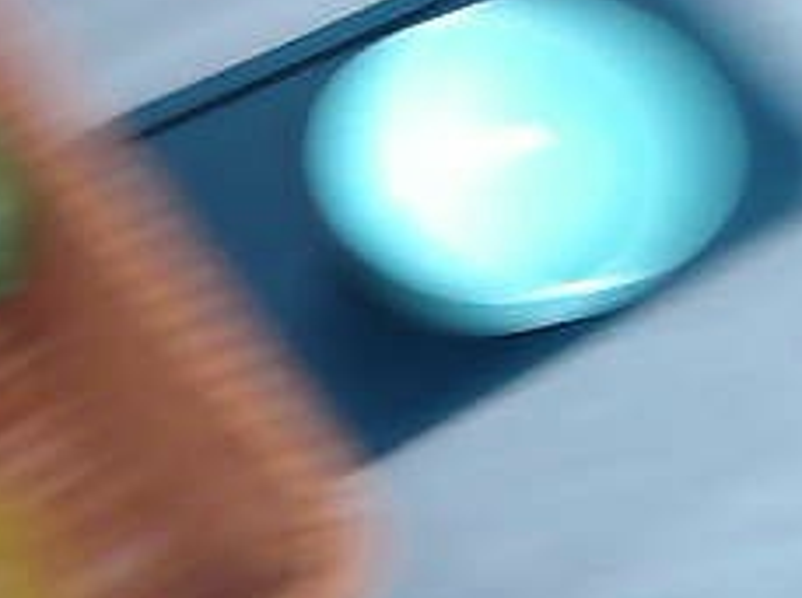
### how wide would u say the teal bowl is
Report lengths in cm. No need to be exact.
12

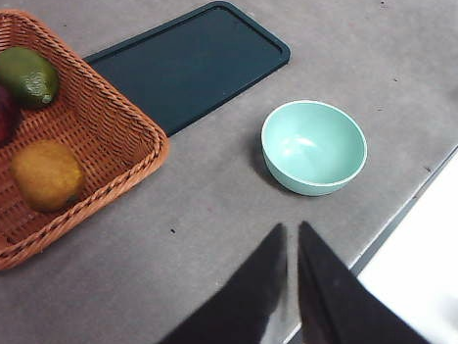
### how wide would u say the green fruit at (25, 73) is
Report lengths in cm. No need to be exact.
5

